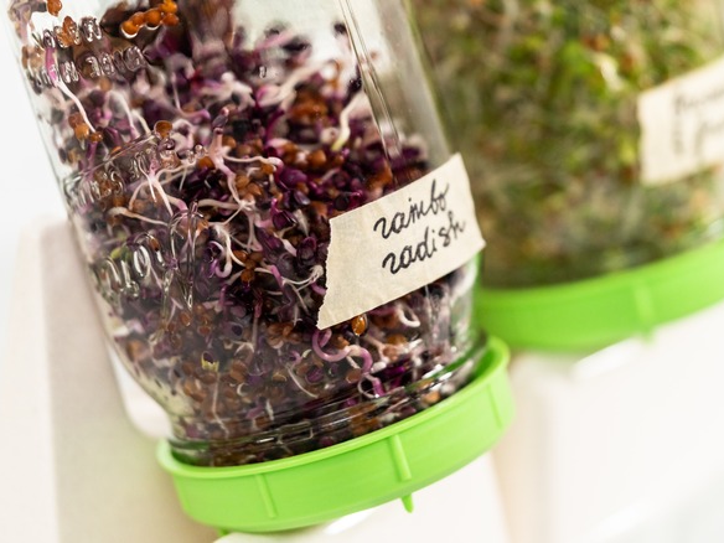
Between point x=1, y=222 and the tan paper tag at x=401, y=243, the greater distance from the camera belongs to point x=1, y=222.
As the crow flies, the green plastic lid at x=353, y=464 to the tan paper tag at x=401, y=243 is 5.8 cm.
Depth-wise, of point x=692, y=32 and the green plastic lid at x=353, y=464, the nearer is the green plastic lid at x=353, y=464.
The distance from point x=618, y=383 to point x=1, y=222 is 20.8 cm.
